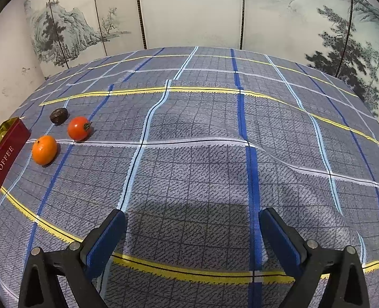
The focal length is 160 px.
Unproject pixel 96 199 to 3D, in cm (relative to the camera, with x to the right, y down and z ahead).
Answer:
(-8.3, 3.9, 12.4)

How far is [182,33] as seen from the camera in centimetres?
65.0

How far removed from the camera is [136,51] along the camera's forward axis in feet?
1.498

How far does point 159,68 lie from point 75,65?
135.4 cm

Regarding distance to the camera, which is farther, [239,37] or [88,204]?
[239,37]

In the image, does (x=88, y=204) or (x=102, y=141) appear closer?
(x=88, y=204)

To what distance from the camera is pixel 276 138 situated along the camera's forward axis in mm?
160

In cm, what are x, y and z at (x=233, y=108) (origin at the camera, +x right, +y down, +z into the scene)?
(5.5, -5.8, 19.6)

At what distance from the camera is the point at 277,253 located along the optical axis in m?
0.069

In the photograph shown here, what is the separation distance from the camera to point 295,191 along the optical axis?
0.332 feet

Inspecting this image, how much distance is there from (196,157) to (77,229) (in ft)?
0.412

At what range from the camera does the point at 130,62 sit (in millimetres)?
370

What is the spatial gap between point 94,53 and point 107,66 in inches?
37.19

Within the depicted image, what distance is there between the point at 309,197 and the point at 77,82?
523 mm

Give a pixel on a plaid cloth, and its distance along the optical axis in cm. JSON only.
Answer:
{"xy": [193, 169], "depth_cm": 13.7}

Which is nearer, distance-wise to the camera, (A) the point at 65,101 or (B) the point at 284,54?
(A) the point at 65,101

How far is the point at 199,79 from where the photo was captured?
25.7cm

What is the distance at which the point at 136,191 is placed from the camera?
0.128 meters
